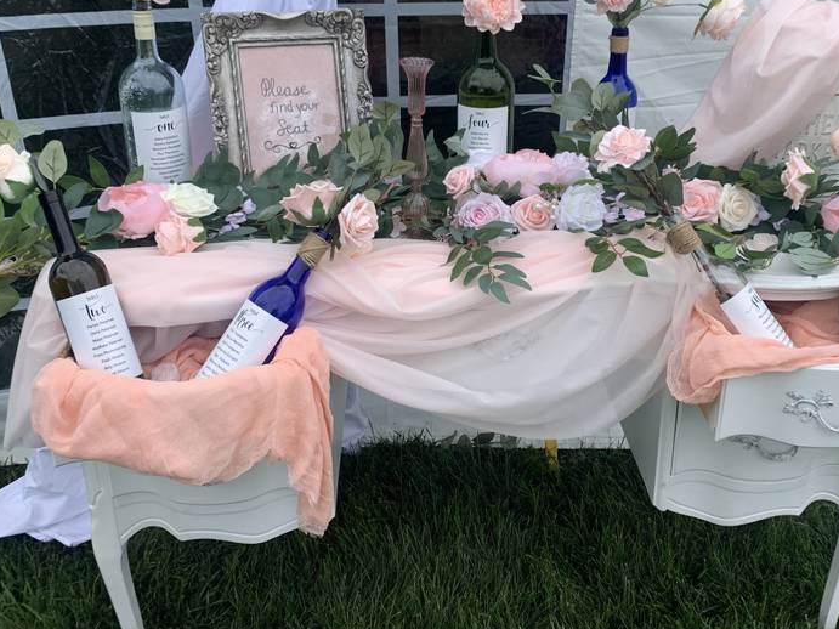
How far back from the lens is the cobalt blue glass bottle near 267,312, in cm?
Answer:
172.3cm
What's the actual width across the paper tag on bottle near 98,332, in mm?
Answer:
90mm
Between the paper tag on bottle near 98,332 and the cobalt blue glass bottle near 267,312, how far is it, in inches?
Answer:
9.5in
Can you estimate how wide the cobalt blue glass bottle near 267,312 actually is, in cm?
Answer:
8.3cm
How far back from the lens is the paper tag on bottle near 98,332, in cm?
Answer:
167.9cm
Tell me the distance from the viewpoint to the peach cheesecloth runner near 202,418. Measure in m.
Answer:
1.644m
